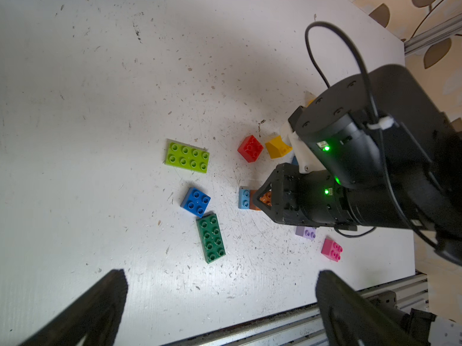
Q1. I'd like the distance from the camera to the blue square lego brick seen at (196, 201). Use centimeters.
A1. Roughly 28.6 cm.

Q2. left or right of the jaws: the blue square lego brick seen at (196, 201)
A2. Going by the photo, left.

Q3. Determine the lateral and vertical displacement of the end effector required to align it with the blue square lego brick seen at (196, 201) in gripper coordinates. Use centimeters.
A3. Move 3.7 cm left and 8.0 cm down.

